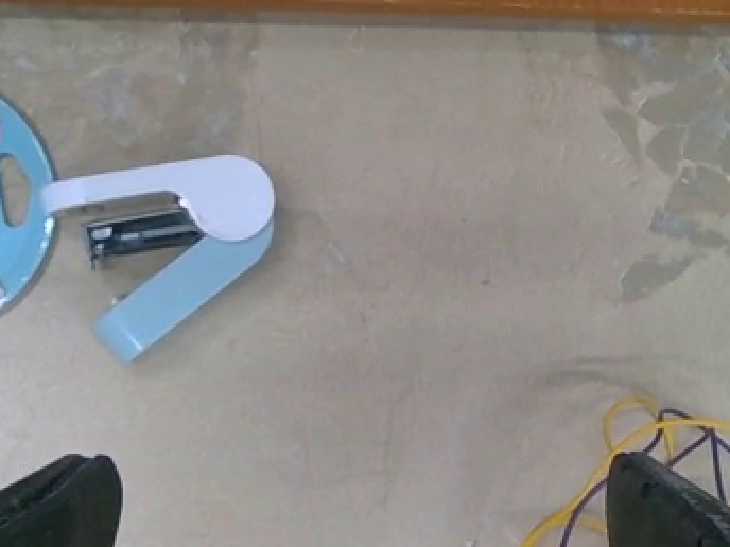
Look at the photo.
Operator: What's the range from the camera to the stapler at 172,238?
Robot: 0.27m
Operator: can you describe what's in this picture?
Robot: a white and light blue stapler lies on a worn beige surface beside a partly visible blue round object, with yellow and purple cords at the lower right and dark gripper tips at the bottom corners.
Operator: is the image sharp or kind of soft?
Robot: it's a bit soft and grainy, but the main objects are still easy to make out.
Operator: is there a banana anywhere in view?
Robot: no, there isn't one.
